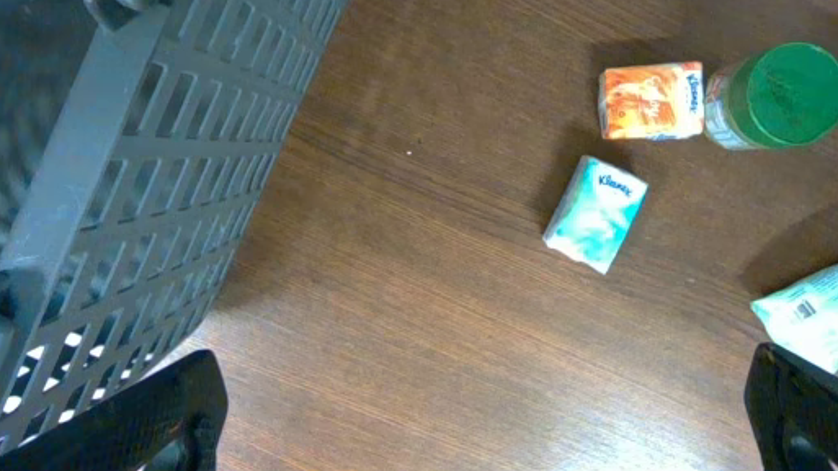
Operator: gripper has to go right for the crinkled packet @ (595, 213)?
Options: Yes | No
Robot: Yes
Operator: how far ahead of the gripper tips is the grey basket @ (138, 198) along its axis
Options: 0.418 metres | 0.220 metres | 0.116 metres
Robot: 0.116 metres
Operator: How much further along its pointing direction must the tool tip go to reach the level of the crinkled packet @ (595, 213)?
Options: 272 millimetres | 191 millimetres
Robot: 272 millimetres
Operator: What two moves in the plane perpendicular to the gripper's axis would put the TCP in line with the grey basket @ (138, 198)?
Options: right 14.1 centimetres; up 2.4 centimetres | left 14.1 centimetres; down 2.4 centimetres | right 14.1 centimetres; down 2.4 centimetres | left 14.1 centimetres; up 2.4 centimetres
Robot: left 14.1 centimetres; down 2.4 centimetres
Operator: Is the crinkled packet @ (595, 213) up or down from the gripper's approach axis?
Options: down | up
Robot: down
